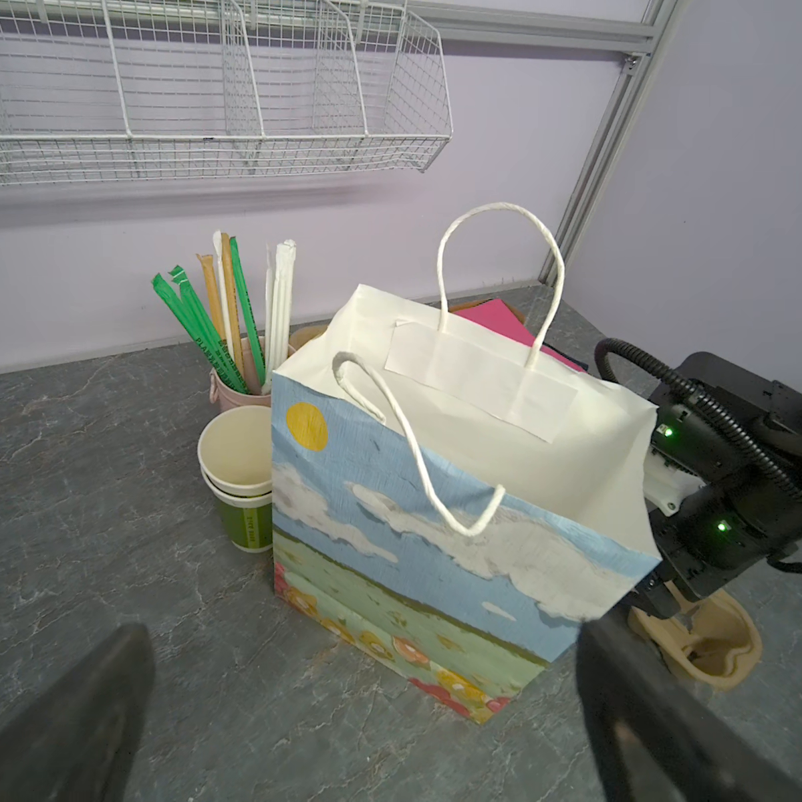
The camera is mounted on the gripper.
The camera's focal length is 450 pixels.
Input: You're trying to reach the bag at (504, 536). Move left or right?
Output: Right
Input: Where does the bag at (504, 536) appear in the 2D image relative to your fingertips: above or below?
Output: Above
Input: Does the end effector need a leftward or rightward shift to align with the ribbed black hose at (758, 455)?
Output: Right
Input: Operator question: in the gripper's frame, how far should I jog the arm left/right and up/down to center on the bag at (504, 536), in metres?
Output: Right by 0.079 m, down by 0.077 m
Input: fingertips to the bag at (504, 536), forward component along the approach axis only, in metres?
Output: Approximately 0.115 m
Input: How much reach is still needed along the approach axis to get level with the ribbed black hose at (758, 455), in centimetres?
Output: Approximately 17.4 cm
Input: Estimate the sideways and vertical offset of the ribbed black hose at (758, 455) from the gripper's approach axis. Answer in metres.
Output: Right by 0.258 m, down by 0.072 m
